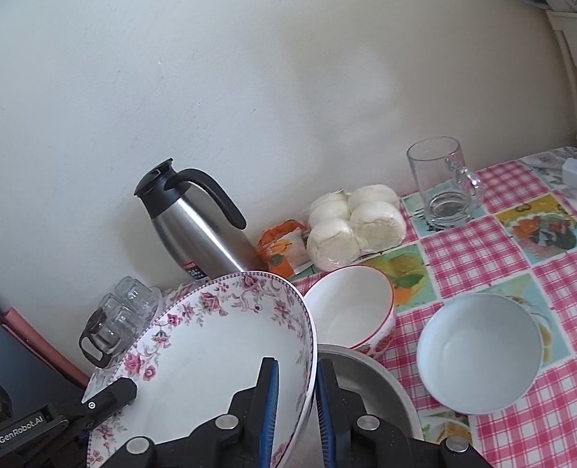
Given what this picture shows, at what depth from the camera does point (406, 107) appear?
0.46 meters

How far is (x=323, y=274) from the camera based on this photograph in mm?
450

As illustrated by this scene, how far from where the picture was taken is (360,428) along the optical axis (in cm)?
6.4

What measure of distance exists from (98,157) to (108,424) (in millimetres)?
601

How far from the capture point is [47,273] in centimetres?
79.8

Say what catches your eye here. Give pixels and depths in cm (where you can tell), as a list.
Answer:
- glass mug (444,183)
- red-patterned bowl (349,309): 35.3 cm
- round white bowl (480,354): 20.4 cm
- metal pan (364,382): 22.4 cm
- floral plate (221,358): 16.7 cm

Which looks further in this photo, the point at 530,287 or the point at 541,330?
the point at 530,287

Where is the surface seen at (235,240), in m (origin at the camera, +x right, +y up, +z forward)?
(-0.090, -0.009, 0.495)

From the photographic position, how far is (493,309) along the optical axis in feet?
0.69

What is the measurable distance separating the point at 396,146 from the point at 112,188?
0.62 meters

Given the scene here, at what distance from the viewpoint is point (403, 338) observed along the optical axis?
0.953ft

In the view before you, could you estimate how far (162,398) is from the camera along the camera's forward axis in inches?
6.59

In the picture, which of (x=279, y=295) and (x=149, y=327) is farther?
(x=149, y=327)

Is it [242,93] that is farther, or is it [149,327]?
[242,93]

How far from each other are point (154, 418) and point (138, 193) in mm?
364

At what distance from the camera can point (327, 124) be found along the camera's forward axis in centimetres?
49.5

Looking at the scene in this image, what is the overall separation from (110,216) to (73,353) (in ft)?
3.46

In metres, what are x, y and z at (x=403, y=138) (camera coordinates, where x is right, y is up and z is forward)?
(0.205, 0.182, 0.488)
